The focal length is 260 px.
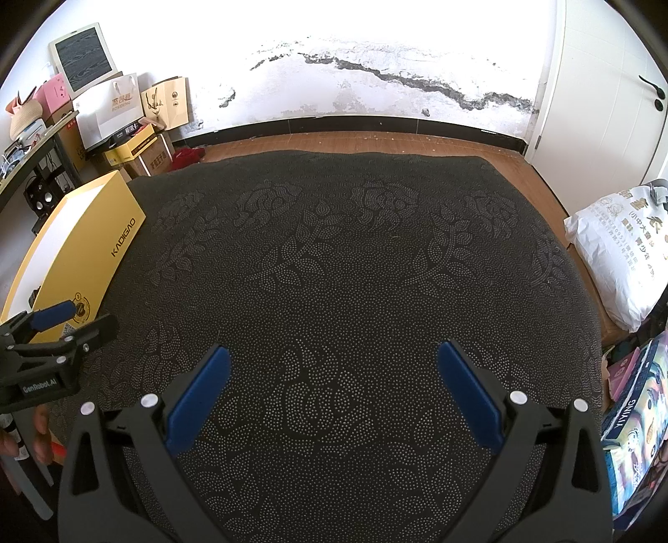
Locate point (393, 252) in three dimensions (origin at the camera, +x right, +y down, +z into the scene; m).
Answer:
(0.063, -0.023, 0.276)

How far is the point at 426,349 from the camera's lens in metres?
0.211

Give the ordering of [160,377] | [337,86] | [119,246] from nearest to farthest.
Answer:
[160,377] < [119,246] < [337,86]

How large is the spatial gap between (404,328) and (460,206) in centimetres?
20.3

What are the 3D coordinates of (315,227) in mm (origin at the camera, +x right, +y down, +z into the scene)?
(-25, -55, 303)

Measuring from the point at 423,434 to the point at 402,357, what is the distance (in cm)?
7.1

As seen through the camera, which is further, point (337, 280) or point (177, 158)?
point (177, 158)

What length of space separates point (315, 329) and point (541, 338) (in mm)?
241

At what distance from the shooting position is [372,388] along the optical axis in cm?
19.6

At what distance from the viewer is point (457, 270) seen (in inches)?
10.14

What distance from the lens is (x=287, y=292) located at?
0.254 meters

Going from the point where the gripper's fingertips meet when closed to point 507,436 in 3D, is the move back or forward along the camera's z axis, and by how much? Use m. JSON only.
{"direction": "back", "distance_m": 0.079}

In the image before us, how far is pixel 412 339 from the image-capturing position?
0.717ft

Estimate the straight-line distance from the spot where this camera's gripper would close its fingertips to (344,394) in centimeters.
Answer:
9.0

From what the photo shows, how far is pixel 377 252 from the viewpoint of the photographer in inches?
10.91

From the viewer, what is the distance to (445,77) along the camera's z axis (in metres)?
1.045

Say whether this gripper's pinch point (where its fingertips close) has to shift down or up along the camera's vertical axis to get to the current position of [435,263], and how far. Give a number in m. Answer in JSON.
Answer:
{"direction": "up", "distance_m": 0.048}

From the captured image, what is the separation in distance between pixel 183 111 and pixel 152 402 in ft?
5.810

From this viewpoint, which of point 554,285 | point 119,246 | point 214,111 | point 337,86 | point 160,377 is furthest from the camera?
point 214,111

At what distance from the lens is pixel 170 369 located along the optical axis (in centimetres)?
20.8

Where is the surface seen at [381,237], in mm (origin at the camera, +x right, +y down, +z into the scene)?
(53, -42, 290)

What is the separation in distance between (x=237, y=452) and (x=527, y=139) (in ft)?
6.640

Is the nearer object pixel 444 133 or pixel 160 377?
pixel 160 377

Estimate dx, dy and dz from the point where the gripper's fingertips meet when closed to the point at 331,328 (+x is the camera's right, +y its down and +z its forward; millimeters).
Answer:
(-5, 13, 101)

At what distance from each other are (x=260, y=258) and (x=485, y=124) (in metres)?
1.701

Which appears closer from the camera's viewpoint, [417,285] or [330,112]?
[417,285]

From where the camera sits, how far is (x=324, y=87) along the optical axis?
119.3 cm
